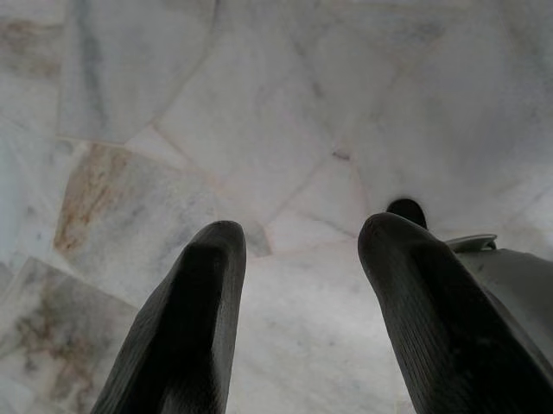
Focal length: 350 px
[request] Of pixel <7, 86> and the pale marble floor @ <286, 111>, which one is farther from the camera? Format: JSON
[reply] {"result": "pixel <7, 86>"}
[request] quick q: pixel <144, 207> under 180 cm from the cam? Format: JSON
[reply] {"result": true}
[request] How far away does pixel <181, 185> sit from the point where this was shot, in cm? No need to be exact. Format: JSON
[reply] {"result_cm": 75}
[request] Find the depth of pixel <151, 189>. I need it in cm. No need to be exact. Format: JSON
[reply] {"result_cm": 77}
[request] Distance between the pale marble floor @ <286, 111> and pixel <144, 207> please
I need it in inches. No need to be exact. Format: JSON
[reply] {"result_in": 15}
